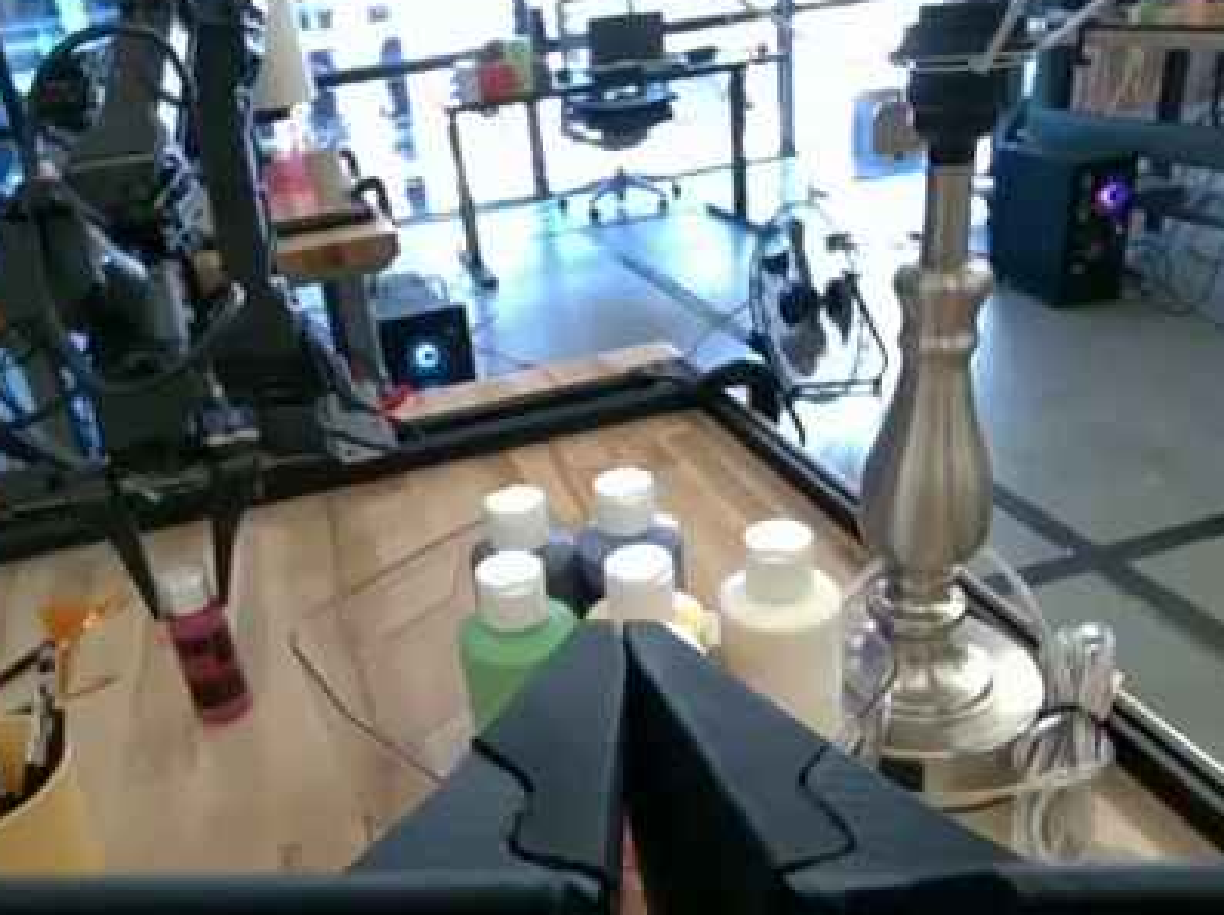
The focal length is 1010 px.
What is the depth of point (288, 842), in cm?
50.8
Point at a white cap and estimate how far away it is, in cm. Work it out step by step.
Position in the image: (510, 586)
Opposite edges: (511, 553), (511, 630)
Apparent span = 630 - 553 = 77 px
Real span ≈ 3.0 cm
Distance from the camera = focal length · real span / apparent span = 1010 · 3.0 / 77 = 39.4 cm
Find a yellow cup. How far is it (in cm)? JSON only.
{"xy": [38, 842], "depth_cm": 40.8}
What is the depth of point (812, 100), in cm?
462.5
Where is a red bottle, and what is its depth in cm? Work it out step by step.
Position in the image: (195, 614)
Opposite edges: (179, 567), (230, 722)
Apparent span = √((230 - 179)² + (722 - 567)²) = 163 px
Real span ≈ 10.0 cm
Distance from the camera = focal length · real span / apparent span = 1010 · 10.0 / 163 = 62.0 cm
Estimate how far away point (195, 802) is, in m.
0.545
